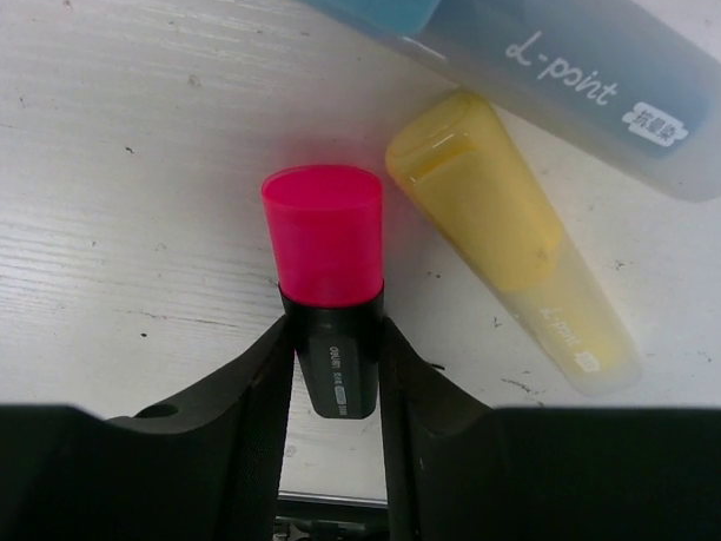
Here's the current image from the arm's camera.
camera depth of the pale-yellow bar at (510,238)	10 cm.
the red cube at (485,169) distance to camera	Can't see any red cube.
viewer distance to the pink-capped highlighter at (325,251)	10 cm.
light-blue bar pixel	(593,74)
